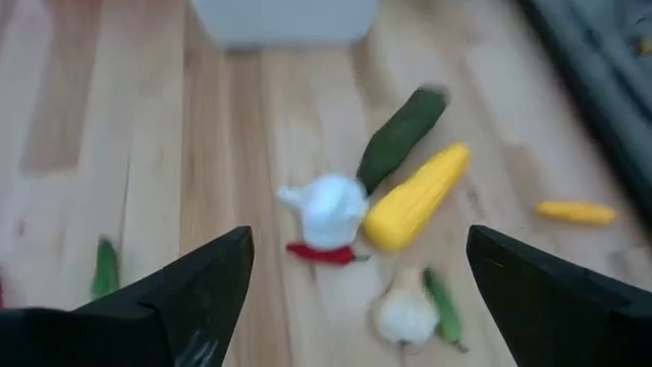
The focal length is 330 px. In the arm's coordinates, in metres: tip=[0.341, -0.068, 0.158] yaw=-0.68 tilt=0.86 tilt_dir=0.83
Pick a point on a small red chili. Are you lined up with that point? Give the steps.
Small red chili: at (321, 253)
Where the gripper would land if lowered vertically: (329, 312)
Gap right in the picture ≈ -0.008 m
Gap up in the picture ≈ 0.041 m
Picture right, in the arm's axes = (cos(yaw), sin(yaw)) = (cos(-0.68), sin(-0.68)) = (0.778, -0.629)
Picture up, in the arm's axes = (-sin(yaw), cos(yaw)) = (0.629, 0.778)
Move = gap right · picture right + gap up · picture up = -0.008 · (0.778, -0.629) + 0.041 · (0.629, 0.778) = (0.020, 0.037) m
Goal = tip + move = (0.341, -0.068) + (0.020, 0.037) = (0.361, -0.031) m
Length of the move = √(0.020² + 0.037²) = 0.042 m
Lined up (within 0.02 m)? 0.042 ≥ 0.02, so no
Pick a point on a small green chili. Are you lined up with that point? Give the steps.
Small green chili: at (441, 304)
Where the gripper would land if lowered vertically: (329, 312)
Gap right in the picture ≈ 0.082 m
Gap up in the picture ≈ 0.005 m
Picture right, in the arm's axes = (cos(yaw), sin(yaw)) = (cos(-0.68), sin(-0.68)) = (0.778, -0.629)
Picture up, in the arm's axes = (-sin(yaw), cos(yaw)) = (0.629, 0.778)
Move = gap right · picture right + gap up · picture up = 0.082 · (0.778, -0.629) + 0.005 · (0.629, 0.778) = (0.067, -0.048) m
Goal = tip + move = (0.341, -0.068) + (0.067, -0.048) = (0.408, -0.116) m
Length of the move = √(0.067² + (-0.048)²) = 0.082 m
Lined up (within 0.02 m)? 0.082 ≥ 0.02, so no
